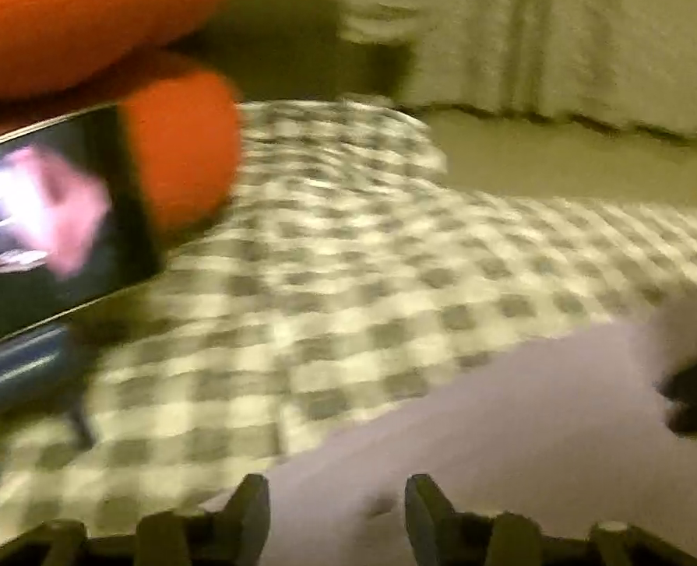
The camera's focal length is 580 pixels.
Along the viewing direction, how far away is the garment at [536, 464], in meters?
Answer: 0.200 meters
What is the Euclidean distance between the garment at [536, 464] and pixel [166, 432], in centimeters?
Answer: 15.1 centimeters
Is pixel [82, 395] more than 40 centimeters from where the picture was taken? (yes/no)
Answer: no
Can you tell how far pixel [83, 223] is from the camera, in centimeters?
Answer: 21.2 centimeters
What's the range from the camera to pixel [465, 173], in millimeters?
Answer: 1466 millimeters
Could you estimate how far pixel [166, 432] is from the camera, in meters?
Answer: 0.233 meters
